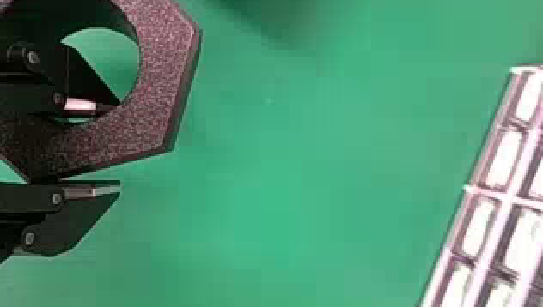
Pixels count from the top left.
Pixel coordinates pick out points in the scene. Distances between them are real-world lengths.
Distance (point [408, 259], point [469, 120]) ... 18cm
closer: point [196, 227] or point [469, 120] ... point [196, 227]
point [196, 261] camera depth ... 31cm
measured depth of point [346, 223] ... 37cm
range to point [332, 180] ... 36cm
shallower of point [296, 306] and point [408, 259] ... point [296, 306]
